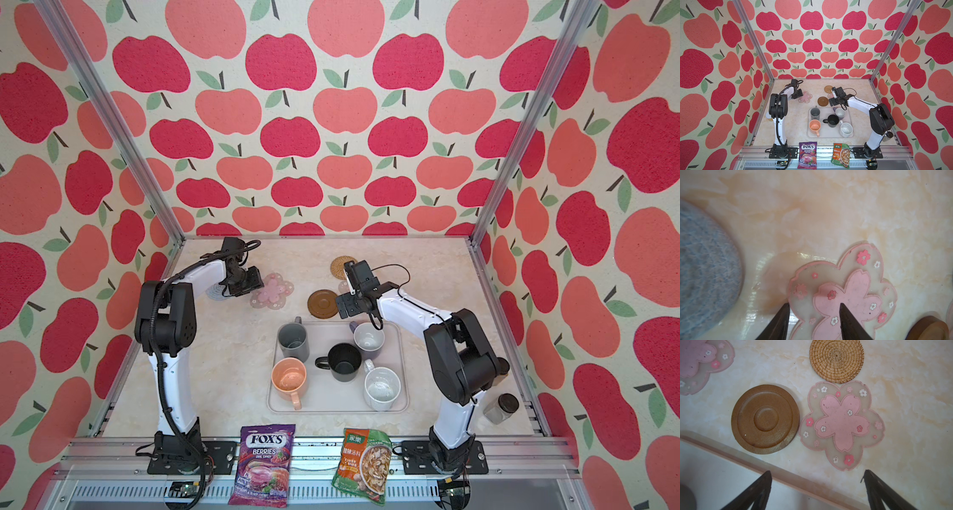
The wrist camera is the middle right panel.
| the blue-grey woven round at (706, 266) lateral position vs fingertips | Left 8.1 centimetres |
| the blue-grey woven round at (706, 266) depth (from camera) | 7.1 centimetres |
